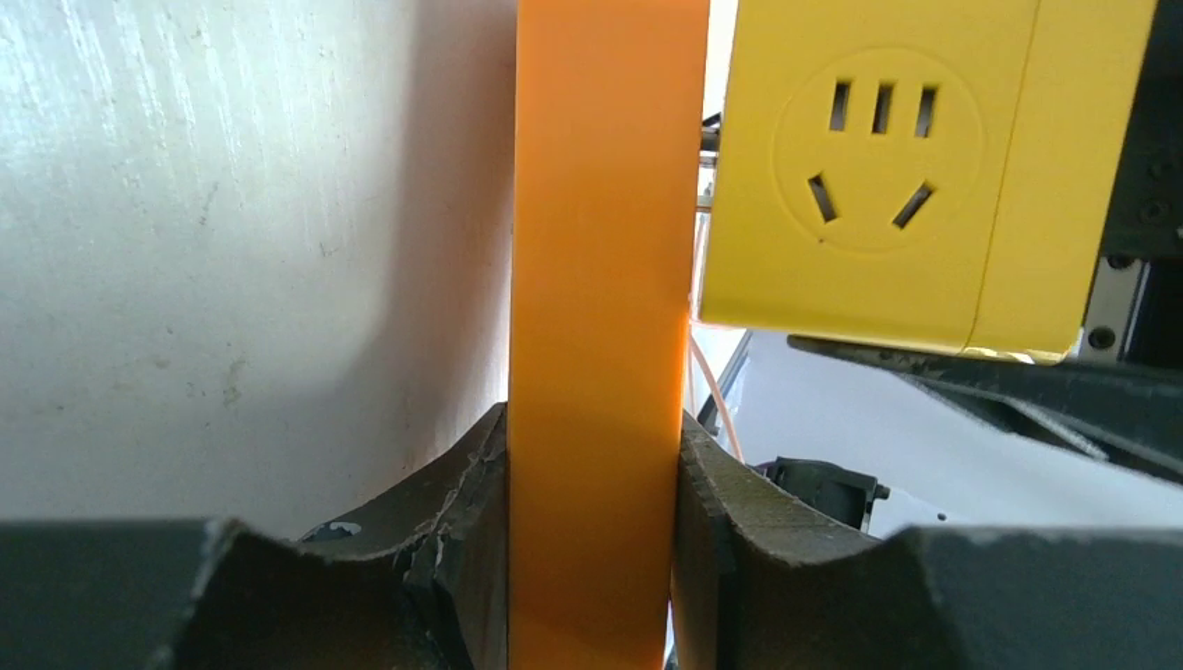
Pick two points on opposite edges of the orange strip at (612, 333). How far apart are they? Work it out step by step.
True size ≈ 3.0 cm
Endpoints: (511, 331), (684, 336)
Size in pixels = √((684 − 511)² + (336 − 331)²) = 173 px
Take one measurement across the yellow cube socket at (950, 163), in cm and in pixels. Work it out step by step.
True size ≈ 6.2 cm
Endpoints: (722, 132), (1111, 186)
Size in pixels = √((1111 − 722)² + (186 − 132)²) = 393 px
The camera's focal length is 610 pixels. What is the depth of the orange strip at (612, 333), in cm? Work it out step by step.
Distance = focal length × true size / size in pixels = 610 × 3.0 / 173 = 10.6 cm
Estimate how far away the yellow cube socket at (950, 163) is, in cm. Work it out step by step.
Distance = focal length × true size / size in pixels = 610 × 6.2 / 393 = 9.6 cm
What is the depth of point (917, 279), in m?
0.104
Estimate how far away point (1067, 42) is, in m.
0.098
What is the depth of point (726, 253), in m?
0.107
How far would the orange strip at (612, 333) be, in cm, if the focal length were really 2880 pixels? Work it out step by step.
Distance = focal length × true size / size in pixels = 2880 × 3.0 / 173 = 49.9 cm
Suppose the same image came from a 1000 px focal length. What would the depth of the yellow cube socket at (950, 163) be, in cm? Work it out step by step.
Distance = focal length × true size / size in pixels = 1000 × 6.2 / 393 = 15.8 cm
